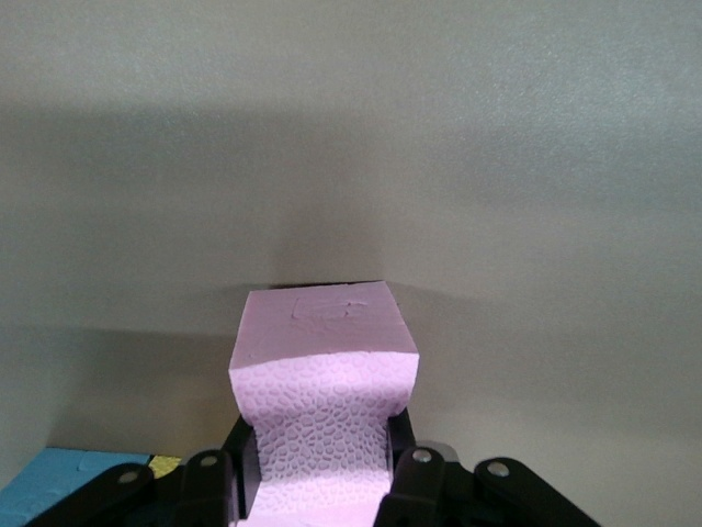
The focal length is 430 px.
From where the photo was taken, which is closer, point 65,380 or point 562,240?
point 562,240

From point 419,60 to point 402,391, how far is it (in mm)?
122

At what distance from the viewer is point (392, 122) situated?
17.0 cm

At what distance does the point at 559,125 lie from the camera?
16.7 cm

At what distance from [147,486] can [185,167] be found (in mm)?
124

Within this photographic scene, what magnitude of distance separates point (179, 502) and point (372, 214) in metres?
0.125

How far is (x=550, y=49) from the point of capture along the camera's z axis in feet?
0.521

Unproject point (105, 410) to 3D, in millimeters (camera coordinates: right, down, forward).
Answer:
(-132, 77, 224)

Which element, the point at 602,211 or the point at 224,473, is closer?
the point at 224,473

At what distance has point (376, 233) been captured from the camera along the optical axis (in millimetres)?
185

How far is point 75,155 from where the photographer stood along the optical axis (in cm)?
18.1

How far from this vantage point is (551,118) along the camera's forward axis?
0.546 feet

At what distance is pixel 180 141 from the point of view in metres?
0.177

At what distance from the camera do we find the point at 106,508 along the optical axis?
0.311 ft

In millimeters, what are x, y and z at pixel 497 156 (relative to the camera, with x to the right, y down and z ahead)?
(58, -44, 172)

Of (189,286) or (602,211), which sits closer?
(602,211)

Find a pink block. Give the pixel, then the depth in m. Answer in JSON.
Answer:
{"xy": [325, 374], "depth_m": 0.131}

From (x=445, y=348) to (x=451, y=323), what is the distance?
13mm
